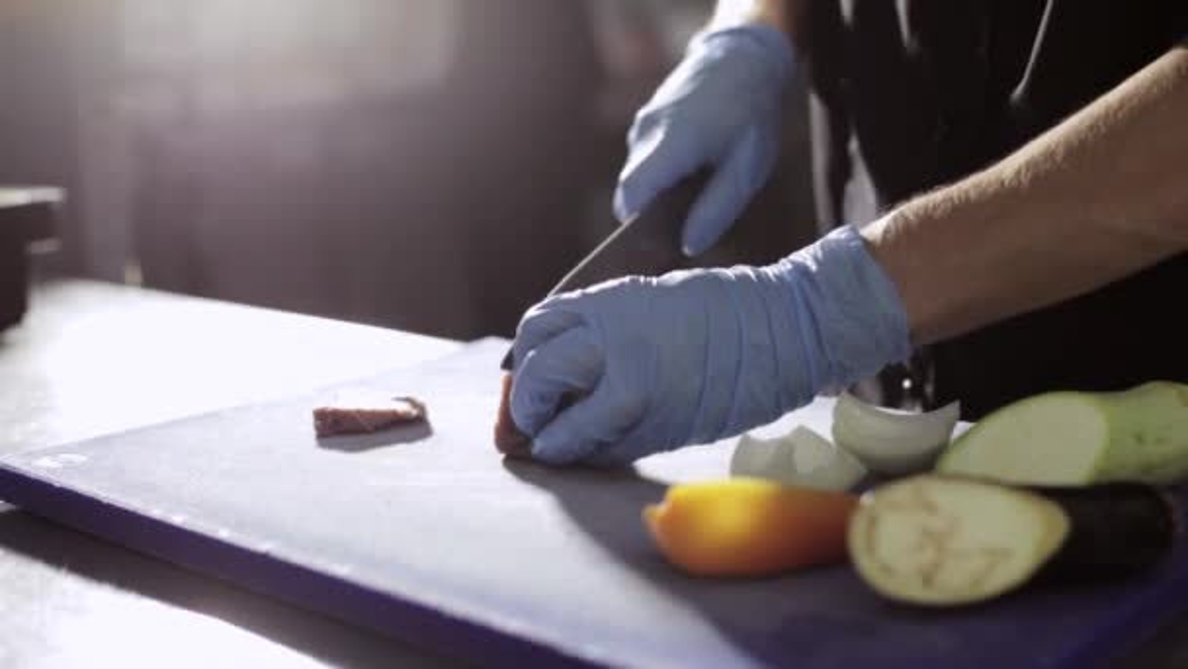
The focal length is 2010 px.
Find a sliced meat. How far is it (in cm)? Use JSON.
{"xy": [368, 417], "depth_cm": 97.9}
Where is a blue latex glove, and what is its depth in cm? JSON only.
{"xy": [700, 353], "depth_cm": 90.0}
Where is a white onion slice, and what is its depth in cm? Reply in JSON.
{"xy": [798, 460], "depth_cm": 86.7}
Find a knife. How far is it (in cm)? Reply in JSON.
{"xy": [636, 245], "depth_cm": 103.7}
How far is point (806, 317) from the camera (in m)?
0.91
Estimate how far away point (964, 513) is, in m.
0.71
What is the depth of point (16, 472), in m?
0.91
